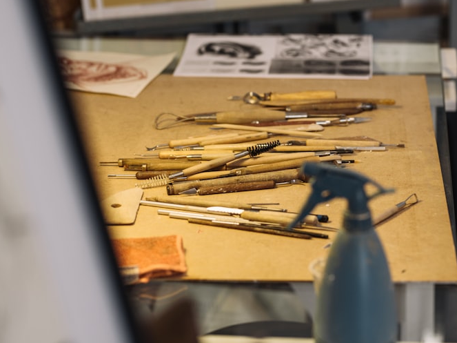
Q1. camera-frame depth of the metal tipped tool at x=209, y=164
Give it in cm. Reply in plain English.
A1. In camera coordinates, the metal tipped tool at x=209, y=164 has a depth of 159.3 cm.

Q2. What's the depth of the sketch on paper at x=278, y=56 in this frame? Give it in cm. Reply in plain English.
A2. The distance from the camera to the sketch on paper at x=278, y=56 is 205.6 cm.

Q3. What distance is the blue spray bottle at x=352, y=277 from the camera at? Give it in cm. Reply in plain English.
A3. Along the camera's viewing axis, the blue spray bottle at x=352, y=277 is 118.7 cm out.

